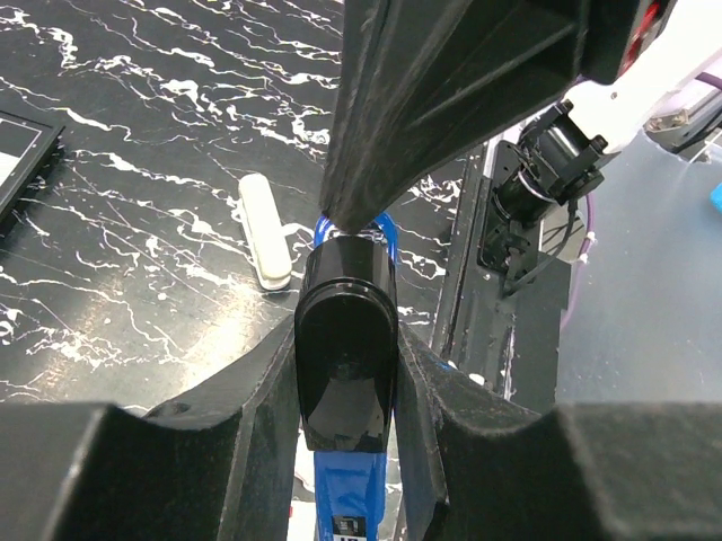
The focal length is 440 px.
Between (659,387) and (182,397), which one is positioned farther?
(659,387)

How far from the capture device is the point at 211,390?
8.4cm

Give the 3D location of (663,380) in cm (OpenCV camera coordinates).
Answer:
(34.9, 11.9, 48.9)

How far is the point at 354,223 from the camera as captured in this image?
0.430ft

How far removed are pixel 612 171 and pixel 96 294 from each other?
65.7 cm

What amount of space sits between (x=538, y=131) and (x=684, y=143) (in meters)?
0.41

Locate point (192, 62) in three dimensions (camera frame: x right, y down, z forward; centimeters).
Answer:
(-19.3, -25.5, 52.7)

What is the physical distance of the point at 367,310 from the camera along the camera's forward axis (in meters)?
0.11

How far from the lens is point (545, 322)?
19.08 inches

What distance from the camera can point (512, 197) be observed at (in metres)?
0.50

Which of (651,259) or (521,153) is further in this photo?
(651,259)

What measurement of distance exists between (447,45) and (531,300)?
43.9cm

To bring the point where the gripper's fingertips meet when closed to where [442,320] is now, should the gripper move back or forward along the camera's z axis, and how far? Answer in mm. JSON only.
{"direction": "forward", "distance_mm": 309}

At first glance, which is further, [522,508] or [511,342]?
[511,342]

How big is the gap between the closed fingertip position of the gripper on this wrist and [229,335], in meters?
0.28

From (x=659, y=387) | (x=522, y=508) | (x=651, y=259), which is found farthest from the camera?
(x=651, y=259)

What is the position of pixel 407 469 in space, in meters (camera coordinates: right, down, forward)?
(0.013, 0.047, 0.105)

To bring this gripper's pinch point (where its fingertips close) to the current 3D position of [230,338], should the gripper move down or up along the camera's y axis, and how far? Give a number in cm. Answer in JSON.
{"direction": "down", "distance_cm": 4.0}

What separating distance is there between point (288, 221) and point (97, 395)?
0.769 feet

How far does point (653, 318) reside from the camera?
524mm

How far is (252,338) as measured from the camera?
15.89 inches

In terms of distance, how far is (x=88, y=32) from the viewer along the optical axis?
51.2cm

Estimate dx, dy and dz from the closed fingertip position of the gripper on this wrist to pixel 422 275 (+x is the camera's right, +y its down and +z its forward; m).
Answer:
(0.076, -0.017, 0.324)

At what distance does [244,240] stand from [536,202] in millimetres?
319

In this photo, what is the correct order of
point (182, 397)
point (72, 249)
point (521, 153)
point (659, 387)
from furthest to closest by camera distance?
point (659, 387) > point (521, 153) > point (72, 249) > point (182, 397)

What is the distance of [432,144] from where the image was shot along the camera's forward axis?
0.13 meters

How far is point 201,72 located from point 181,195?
0.583 feet
